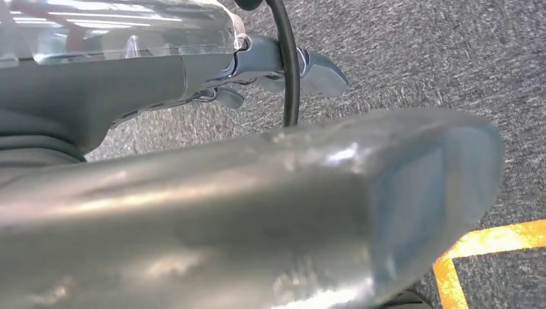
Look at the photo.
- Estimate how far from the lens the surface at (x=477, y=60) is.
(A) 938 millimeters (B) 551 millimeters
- B
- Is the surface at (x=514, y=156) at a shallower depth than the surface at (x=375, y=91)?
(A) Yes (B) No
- A
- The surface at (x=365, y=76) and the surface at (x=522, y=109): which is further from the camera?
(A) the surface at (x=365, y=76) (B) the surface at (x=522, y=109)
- A
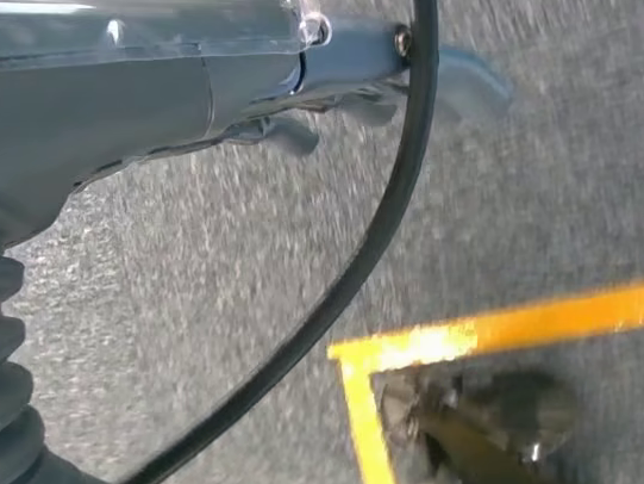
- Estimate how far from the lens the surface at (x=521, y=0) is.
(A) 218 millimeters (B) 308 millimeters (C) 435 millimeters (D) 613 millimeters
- D
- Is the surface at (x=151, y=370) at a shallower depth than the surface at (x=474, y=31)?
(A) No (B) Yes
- A
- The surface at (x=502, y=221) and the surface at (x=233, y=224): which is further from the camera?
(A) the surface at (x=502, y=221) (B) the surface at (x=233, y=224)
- B
